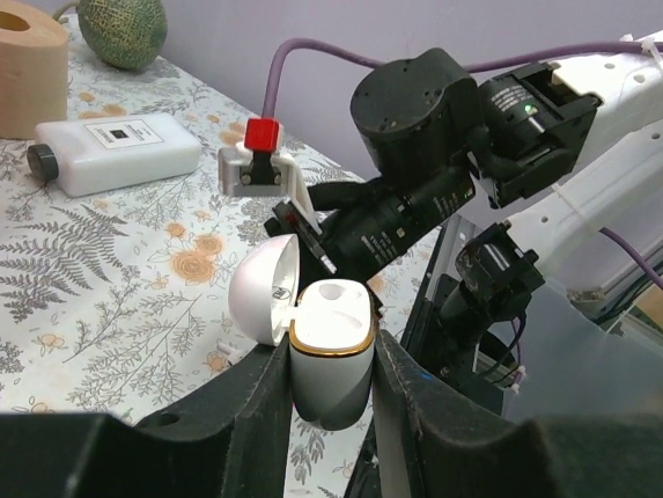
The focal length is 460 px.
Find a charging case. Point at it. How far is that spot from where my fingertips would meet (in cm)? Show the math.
Where the fingertips would meet: at (332, 337), depth ≈ 14.9 cm
Charging case: at (329, 321), depth ≈ 12.1 cm
Ahead = object depth - fingertip depth = 12.1 - 14.9 = -2.8 cm
Right of the fingertips ≈ -0.1 cm
Down from the fingertips ≈ -0.8 cm
Total distance = √(ahead² + right² + down²) = √((-2.8)² + (-0.1)² + (-0.8)²) = 2.9 cm
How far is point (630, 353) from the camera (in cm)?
73.4
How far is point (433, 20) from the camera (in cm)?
64.5
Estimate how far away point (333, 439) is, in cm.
40.4
